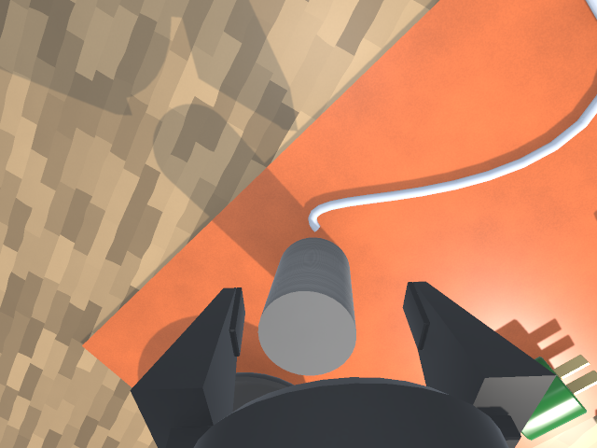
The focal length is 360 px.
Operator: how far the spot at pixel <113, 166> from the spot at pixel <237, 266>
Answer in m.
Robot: 0.085 m
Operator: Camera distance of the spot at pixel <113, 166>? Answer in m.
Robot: 0.192 m
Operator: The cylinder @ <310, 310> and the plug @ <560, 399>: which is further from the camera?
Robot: The plug
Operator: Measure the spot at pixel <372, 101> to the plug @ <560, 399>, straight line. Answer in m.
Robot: 0.174 m
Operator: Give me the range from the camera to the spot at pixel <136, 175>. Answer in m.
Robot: 0.193 m
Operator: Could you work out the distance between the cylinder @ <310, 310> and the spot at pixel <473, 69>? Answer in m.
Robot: 0.128 m
